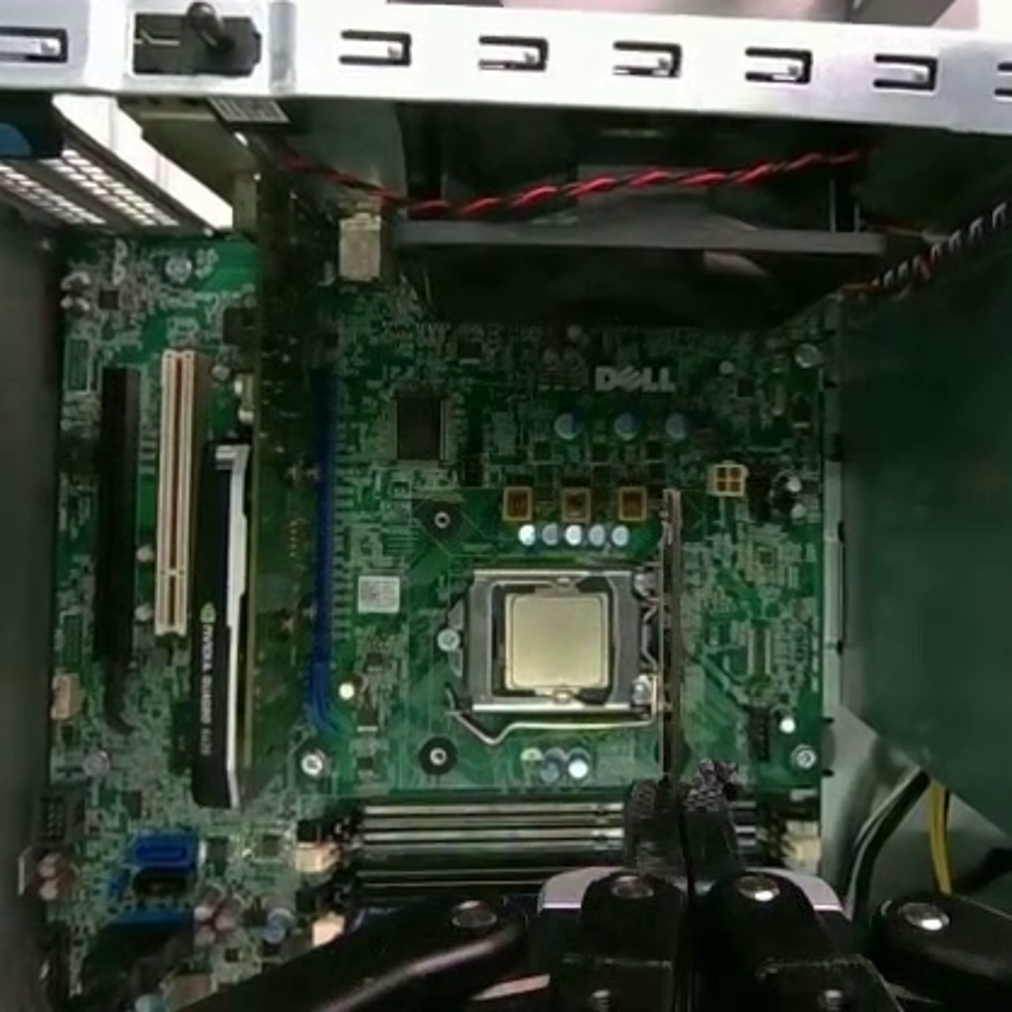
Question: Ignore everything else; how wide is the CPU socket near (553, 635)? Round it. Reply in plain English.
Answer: From the image, the width of the CPU socket near (553, 635) is estimated at 6 centimetres.

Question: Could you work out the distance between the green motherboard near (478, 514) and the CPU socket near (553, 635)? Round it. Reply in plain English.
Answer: The distance of the green motherboard near (478, 514) from the CPU socket near (553, 635) is about 5 centimetres.

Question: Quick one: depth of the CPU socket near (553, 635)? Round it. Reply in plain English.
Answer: In camera coordinates, the CPU socket near (553, 635) has a depth of 30 centimetres.

